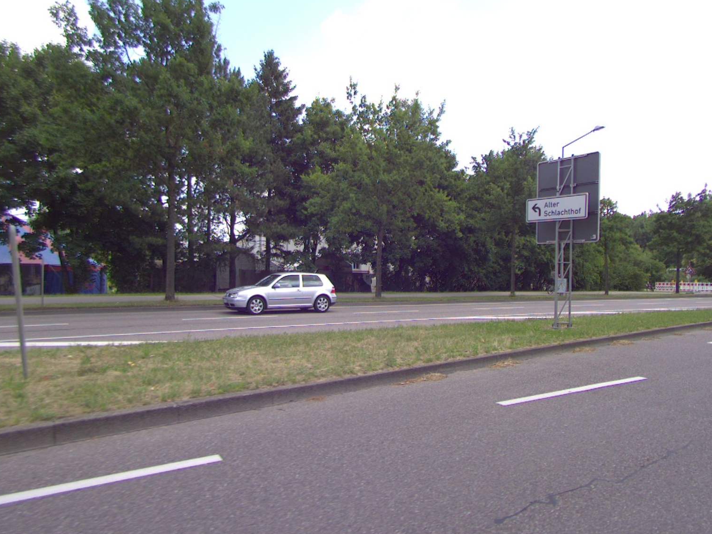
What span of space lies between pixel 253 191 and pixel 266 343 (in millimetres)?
21452

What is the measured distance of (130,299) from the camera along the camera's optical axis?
16168mm

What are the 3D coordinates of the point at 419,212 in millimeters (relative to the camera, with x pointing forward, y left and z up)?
(31477, -4261, 3530)

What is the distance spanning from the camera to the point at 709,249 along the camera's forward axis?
144ft

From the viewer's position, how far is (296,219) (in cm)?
3360

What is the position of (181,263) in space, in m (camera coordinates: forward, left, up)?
(29.06, 11.12, 0.24)

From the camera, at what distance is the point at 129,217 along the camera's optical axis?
29.0 meters

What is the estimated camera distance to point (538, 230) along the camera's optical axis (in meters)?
39.5

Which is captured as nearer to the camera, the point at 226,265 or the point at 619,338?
the point at 619,338

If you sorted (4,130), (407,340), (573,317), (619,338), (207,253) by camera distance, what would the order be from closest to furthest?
(407,340) < (619,338) < (573,317) < (4,130) < (207,253)

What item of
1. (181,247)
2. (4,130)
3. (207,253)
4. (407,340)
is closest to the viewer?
(407,340)

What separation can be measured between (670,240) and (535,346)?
3719 centimetres

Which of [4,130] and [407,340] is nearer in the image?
[407,340]

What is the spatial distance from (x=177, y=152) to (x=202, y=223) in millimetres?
12495

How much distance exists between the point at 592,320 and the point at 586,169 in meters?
3.35

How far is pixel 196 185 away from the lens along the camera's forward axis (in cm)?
2814

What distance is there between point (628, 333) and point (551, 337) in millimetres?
2999

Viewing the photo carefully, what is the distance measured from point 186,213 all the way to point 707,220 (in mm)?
39700

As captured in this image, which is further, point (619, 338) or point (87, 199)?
point (87, 199)

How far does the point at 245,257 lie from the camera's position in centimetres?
3538

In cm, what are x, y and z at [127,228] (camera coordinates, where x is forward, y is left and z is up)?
(2613, 1313, 213)

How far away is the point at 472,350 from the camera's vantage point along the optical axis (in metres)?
7.19

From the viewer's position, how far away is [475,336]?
331 inches
